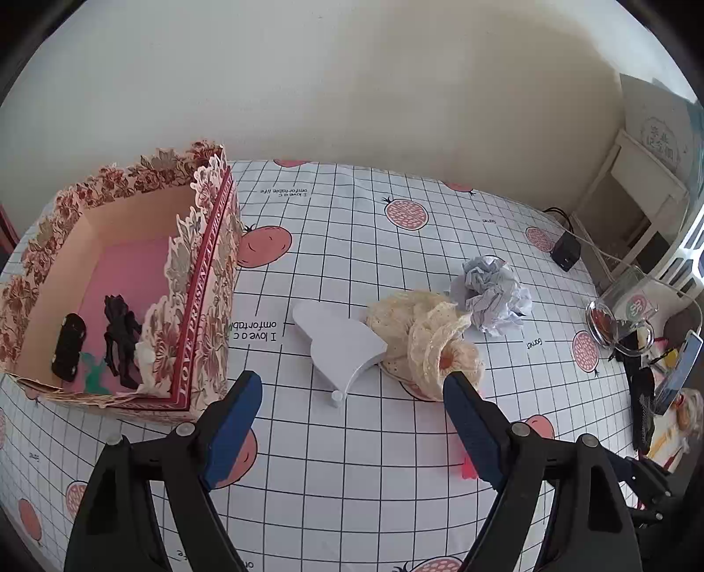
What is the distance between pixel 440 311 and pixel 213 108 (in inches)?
19.89

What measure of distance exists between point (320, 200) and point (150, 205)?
0.224 metres

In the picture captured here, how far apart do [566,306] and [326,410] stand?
1.196ft

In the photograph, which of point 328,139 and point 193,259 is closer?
point 193,259

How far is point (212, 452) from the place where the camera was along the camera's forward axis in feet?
0.206

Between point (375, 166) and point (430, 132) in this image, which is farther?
point (375, 166)

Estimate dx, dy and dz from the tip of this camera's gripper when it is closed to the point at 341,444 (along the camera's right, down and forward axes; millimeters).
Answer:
(-7, 76, 61)

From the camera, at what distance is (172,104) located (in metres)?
0.325

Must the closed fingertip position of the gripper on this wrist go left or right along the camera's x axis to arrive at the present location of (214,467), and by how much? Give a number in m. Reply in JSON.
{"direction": "left", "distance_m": 0.039}

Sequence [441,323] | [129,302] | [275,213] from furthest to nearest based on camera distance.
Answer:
[275,213] → [129,302] → [441,323]

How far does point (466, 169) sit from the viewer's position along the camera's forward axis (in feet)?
1.502

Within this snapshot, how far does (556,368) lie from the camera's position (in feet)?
0.820

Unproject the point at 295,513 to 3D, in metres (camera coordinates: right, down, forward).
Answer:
(-0.042, 0.159, 0.155)

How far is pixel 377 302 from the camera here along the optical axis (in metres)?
0.254

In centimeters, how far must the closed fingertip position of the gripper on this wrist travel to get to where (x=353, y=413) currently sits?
9.4

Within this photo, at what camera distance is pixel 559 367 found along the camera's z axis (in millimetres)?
251

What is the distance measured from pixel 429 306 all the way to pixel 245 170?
1.152 feet

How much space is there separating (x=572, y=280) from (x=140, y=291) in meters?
0.620

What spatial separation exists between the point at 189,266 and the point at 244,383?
93 millimetres

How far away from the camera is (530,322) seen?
28.2 cm

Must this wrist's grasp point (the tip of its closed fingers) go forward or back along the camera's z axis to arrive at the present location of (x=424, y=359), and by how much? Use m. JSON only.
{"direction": "forward", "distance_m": 0.054}

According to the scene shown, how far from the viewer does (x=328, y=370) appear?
201mm

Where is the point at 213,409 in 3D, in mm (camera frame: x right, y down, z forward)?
(-48, 37, 80)

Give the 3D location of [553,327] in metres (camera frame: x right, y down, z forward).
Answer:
(0.269, 0.033, 0.283)

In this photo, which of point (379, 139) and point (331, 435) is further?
point (379, 139)

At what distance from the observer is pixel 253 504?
6.04 inches

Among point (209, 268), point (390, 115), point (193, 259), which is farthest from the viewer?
point (390, 115)
